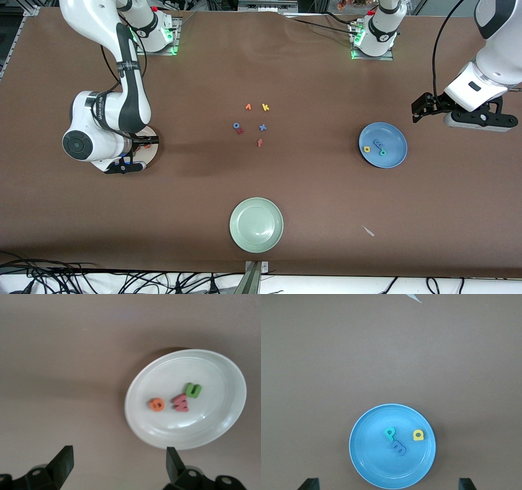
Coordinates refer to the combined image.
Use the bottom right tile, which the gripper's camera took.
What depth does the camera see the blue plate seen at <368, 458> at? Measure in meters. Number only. 0.558
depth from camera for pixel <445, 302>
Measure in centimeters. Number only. 54.1
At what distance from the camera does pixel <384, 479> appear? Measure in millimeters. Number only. 548
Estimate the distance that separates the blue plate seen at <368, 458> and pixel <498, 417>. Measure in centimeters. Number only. 31.9
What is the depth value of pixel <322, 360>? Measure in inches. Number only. 22.4
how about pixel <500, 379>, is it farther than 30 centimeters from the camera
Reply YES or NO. YES.
